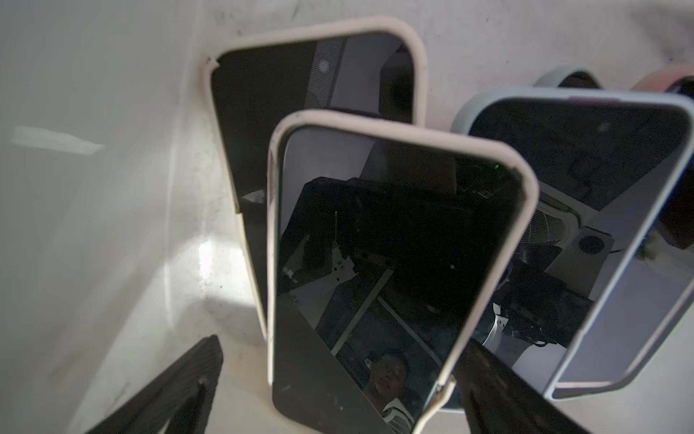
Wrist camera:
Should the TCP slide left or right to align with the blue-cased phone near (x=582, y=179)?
right
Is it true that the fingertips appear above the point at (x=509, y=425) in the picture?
yes
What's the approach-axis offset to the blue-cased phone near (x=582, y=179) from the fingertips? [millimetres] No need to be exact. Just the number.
14
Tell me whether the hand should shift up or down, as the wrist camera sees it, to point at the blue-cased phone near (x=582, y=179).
up
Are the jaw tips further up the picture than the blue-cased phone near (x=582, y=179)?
no
